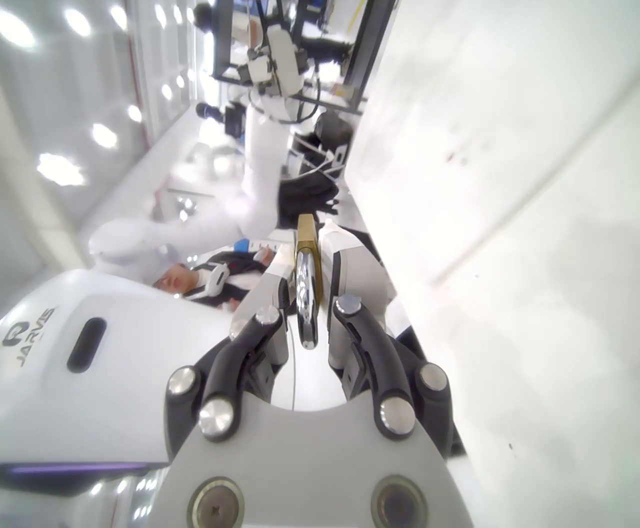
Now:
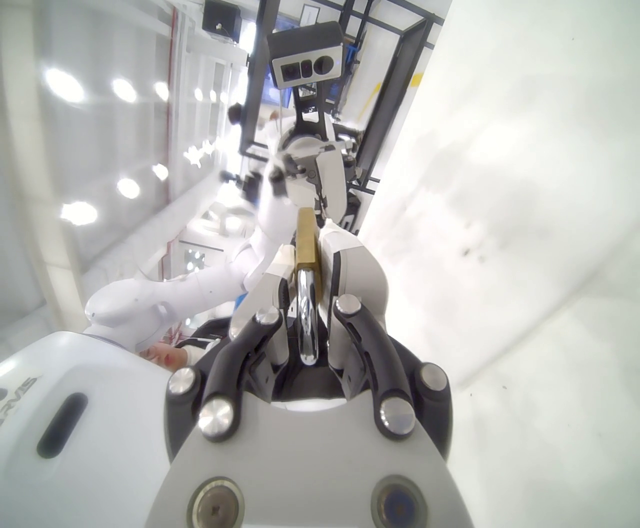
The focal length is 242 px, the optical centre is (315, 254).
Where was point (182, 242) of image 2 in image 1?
[170, 190]
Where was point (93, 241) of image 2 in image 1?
[80, 197]
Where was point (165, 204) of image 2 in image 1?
[145, 150]
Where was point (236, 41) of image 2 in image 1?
out of view
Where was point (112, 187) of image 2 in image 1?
[86, 137]
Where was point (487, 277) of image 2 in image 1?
[468, 180]
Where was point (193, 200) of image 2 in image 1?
[174, 142]
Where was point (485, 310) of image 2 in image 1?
[464, 211]
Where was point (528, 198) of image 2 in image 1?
[512, 92]
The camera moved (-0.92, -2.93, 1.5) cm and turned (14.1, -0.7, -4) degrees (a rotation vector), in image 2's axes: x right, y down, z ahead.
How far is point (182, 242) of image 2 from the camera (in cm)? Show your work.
Same point in image 1: (170, 190)
Lens distortion: small
Corrected for the turn = (170, 190) rotated by (-14.1, 0.7, 4) degrees = (182, 242)
Parallax in x = 182 - 182 = 0 px, too small to triangulate
Depth ~ 547.5 cm
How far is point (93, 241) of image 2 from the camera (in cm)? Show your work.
Same point in image 1: (80, 197)
Lens distortion: too large to triangulate
Depth ~ 396.3 cm
